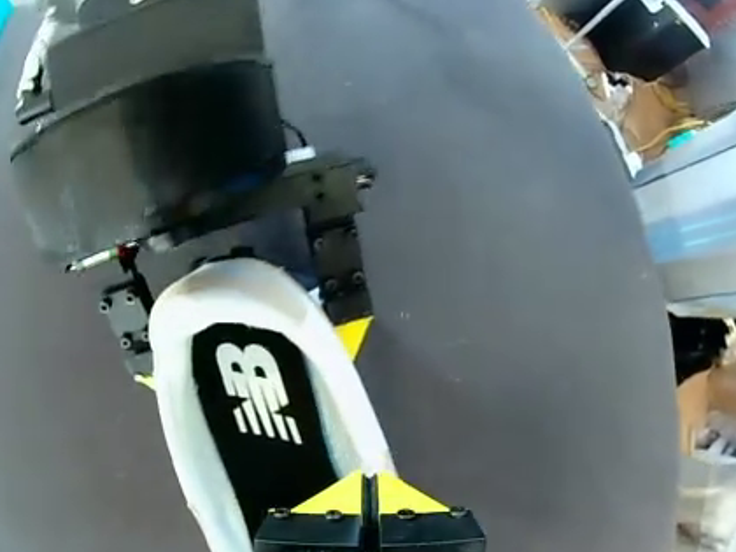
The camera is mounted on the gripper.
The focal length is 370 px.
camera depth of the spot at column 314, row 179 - 13.0 centimetres.
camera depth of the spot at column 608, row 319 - 26.0 centimetres.
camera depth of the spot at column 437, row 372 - 22.7 centimetres.
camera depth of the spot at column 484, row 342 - 23.6 centimetres.
